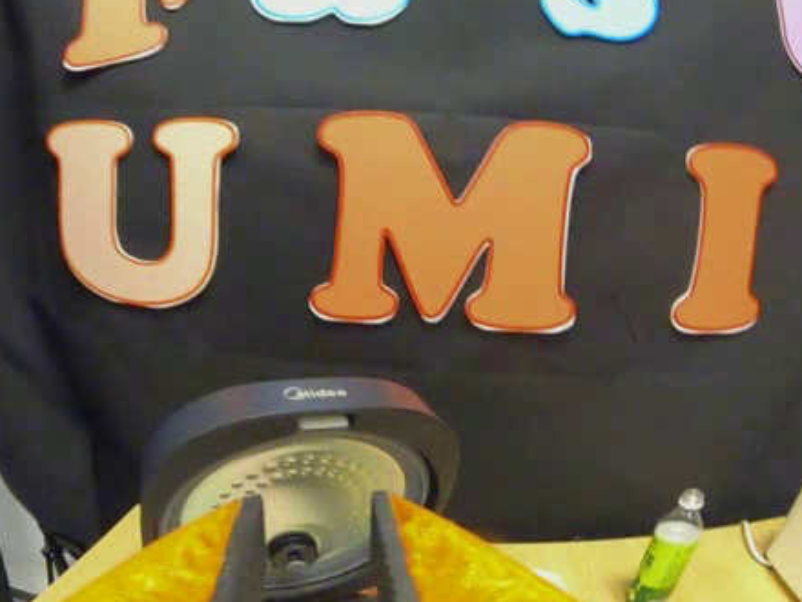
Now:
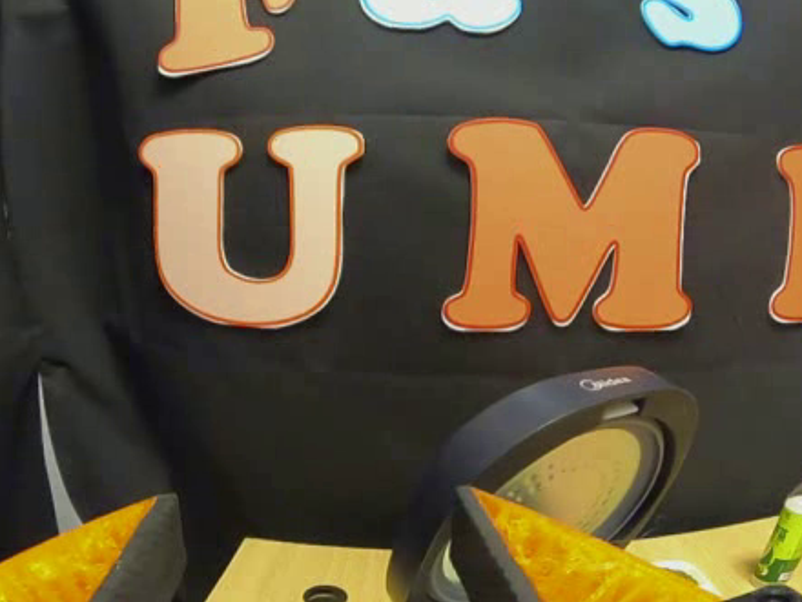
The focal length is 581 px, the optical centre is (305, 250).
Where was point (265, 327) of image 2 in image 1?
[151, 307]
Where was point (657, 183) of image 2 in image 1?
[539, 180]
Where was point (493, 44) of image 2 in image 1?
[378, 36]
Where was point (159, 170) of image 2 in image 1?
[63, 158]
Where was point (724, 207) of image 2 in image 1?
[619, 207]
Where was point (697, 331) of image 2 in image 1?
[582, 335]
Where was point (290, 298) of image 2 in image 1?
[172, 281]
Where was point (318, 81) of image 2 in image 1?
[207, 74]
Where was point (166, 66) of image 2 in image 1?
[71, 61]
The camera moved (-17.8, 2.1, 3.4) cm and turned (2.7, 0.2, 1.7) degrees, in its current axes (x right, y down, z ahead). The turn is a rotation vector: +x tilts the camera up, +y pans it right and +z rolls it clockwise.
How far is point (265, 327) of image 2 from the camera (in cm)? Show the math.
Match in image 1: (151, 307)
Lens distortion: too large to triangulate
Estimated depth ≈ 81.8 cm
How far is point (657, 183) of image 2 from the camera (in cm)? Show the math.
Match in image 1: (539, 180)
Lens distortion: too large to triangulate
Estimated depth ≈ 69.3 cm
